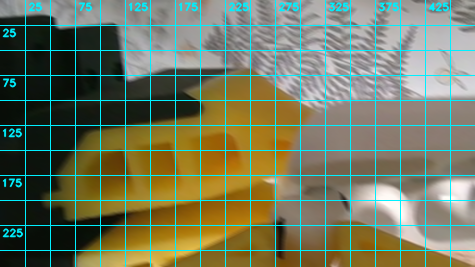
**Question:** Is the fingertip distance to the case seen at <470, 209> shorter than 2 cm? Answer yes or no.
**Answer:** no

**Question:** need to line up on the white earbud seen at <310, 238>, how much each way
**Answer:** 0.0 cm to the right; 0.6 cm up

